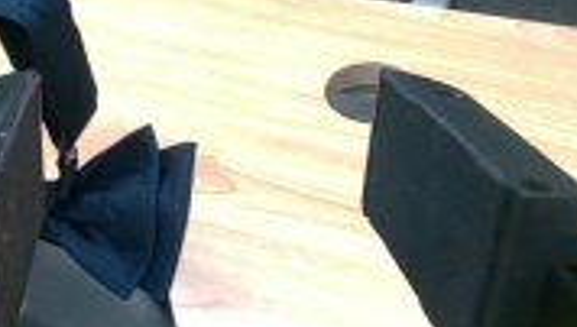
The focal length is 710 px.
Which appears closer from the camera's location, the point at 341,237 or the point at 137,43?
the point at 341,237

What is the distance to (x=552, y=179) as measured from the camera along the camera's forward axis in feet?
0.269

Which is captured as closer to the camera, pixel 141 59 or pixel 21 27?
pixel 21 27

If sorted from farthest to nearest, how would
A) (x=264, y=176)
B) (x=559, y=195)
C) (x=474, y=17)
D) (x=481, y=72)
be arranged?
(x=474, y=17)
(x=481, y=72)
(x=264, y=176)
(x=559, y=195)

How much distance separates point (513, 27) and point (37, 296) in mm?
306

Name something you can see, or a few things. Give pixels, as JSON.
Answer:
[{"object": "bow tie", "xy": [121, 199]}]

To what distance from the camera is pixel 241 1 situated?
1.515ft

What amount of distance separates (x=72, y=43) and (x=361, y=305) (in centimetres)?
18.3

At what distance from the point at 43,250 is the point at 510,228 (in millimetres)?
285

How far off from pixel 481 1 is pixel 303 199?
1.276 m

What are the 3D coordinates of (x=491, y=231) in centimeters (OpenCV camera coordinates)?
(2.1, 0.7, 8.2)

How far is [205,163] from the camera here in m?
0.368

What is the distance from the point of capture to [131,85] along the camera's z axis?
1.341 feet

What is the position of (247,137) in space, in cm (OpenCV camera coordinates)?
(-2.3, -1.4, 37.9)

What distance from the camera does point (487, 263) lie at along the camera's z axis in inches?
3.29

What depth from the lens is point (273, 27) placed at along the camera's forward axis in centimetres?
44.3

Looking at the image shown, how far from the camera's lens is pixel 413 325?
0.308 meters

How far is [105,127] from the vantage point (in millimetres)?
385
